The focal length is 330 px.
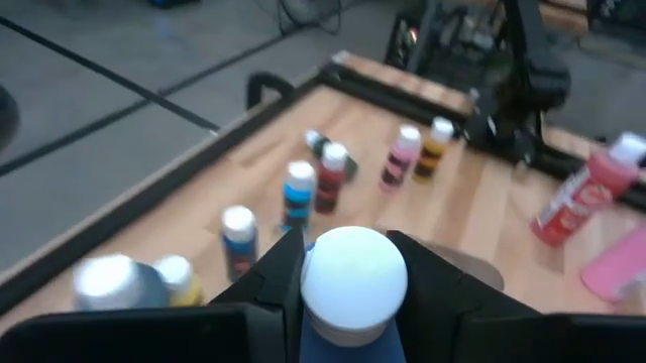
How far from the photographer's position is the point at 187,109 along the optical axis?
2.007 m

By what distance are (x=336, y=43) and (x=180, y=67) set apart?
1.397 m

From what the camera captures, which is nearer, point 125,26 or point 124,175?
point 124,175

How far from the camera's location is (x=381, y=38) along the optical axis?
127.64 inches

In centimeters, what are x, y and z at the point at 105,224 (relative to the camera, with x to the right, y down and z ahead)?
(-25.3, 4.6, 37.4)

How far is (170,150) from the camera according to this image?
1734 millimetres

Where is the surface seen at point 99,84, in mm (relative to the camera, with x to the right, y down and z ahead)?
(-1451, -647, 2080)

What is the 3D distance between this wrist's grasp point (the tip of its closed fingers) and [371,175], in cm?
40.6

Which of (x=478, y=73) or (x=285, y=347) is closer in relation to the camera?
(x=285, y=347)

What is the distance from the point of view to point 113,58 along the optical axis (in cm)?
232.1

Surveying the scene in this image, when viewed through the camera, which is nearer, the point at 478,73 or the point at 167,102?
the point at 167,102

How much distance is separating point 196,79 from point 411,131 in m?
2.197

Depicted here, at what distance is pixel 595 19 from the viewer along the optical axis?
1.636 meters

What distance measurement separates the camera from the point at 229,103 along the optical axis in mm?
2113

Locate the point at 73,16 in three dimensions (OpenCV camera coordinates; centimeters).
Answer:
(-211.8, -141.5, 271.9)

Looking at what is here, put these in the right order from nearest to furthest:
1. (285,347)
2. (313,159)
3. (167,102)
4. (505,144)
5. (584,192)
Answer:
(285,347), (584,192), (313,159), (505,144), (167,102)

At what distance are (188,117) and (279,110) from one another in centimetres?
156.1

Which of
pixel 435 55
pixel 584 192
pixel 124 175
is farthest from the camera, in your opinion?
pixel 435 55

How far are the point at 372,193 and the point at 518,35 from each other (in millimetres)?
364

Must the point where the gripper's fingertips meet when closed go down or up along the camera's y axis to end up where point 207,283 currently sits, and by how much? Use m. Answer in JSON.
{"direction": "down", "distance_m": 0.088}

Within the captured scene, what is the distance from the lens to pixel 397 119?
636mm

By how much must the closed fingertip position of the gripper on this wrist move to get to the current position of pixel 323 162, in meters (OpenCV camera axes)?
(-0.012, -0.045, 0.279)

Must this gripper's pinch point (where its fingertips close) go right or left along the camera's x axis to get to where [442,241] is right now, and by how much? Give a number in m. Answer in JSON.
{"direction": "right", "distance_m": 0.147}

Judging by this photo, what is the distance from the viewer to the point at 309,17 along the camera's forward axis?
10.111 feet

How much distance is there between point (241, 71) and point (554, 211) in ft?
7.797

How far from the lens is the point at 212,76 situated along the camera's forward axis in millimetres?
2332

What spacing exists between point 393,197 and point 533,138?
1.028 feet
